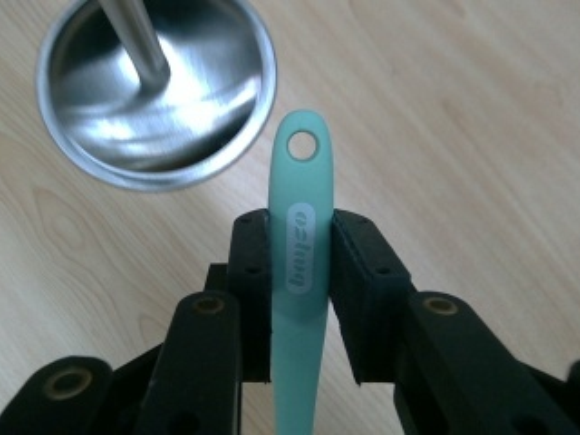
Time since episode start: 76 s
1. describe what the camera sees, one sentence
A black gripper holds a teal utensil handle above a light wood-grain surface, with a round shiny metal container that has a metal rod in it nearby.
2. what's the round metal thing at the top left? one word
Container
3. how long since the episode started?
76 s
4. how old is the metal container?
Can't tell from the photo.
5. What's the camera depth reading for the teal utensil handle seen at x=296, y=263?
101 mm
